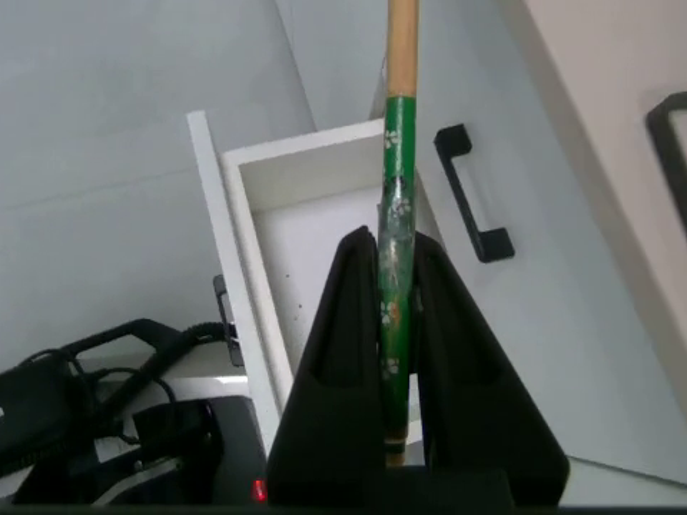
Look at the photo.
Measured from the camera, the closer of the point at (594,232) and the point at (181,102) is the point at (594,232).
The point at (276,27) lies at a distance from the point at (666,293) of about 107.0 centimetres.
The point at (362,32) appears at a camera distance of 49.6 centimetres.
